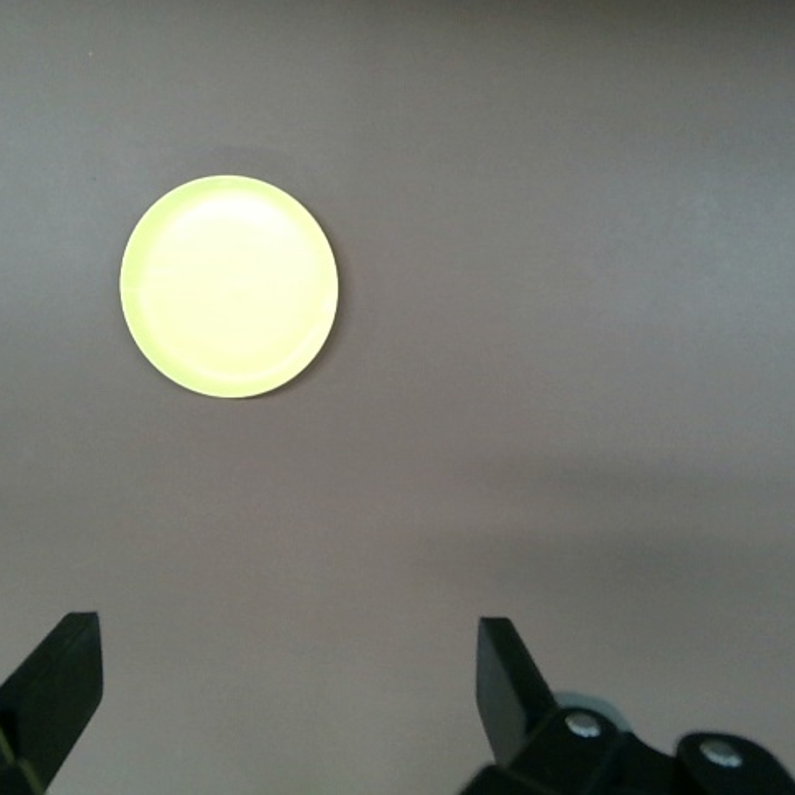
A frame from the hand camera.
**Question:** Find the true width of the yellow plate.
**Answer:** I'd put it at 7.3in.

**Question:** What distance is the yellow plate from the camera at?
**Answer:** Somewhere near 21.7in.

